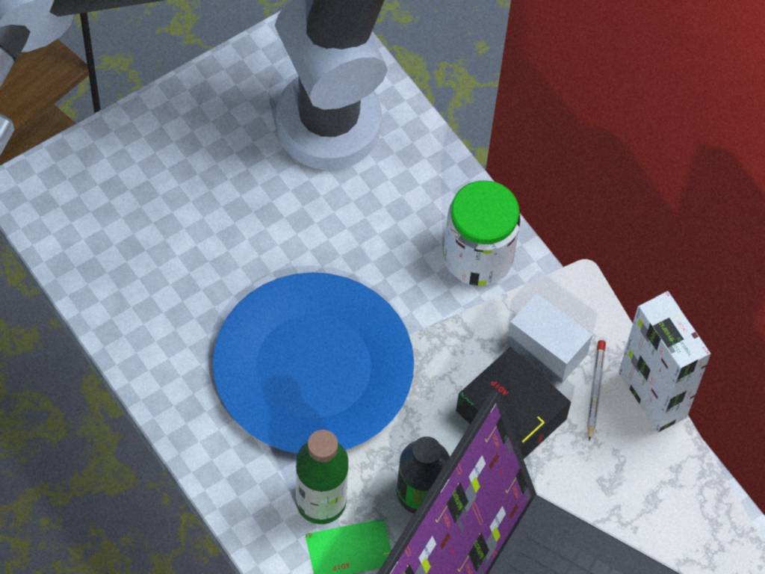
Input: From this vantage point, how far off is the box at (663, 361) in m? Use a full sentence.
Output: The camera depth at the box at (663, 361) is 2.42 m.
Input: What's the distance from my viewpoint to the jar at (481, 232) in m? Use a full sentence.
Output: Seen from the camera, the jar at (481, 232) lies at a depth of 2.51 m.
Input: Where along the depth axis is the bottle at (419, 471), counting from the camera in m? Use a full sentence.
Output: From where the picture was taken, the bottle at (419, 471) is about 2.40 m away.
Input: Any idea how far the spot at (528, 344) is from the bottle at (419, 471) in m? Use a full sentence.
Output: Going straight from the spot at (528, 344) to the bottle at (419, 471) covers 0.23 m.
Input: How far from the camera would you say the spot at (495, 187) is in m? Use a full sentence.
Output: The camera sees the spot at (495, 187) at a depth of 2.54 m.
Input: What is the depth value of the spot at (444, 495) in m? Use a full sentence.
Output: The spot at (444, 495) is at a depth of 2.29 m.
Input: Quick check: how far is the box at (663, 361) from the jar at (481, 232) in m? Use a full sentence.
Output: Measured point to point, the box at (663, 361) and the jar at (481, 232) are 0.25 m apart.
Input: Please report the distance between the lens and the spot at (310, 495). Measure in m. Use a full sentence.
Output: The spot at (310, 495) sits 2.40 m from the camera.
